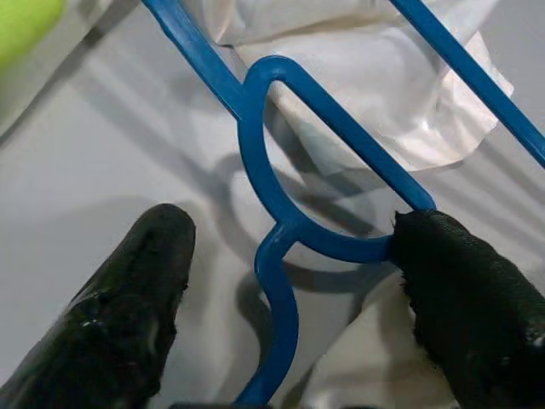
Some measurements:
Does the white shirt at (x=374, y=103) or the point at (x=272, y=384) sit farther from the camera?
the white shirt at (x=374, y=103)

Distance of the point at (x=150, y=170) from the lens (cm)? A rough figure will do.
11 cm

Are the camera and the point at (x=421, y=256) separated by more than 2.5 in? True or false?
true

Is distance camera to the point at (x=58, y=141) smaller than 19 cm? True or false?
true

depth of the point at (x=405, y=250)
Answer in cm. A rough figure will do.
9 cm

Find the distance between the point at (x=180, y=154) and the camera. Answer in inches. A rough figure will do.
5 in

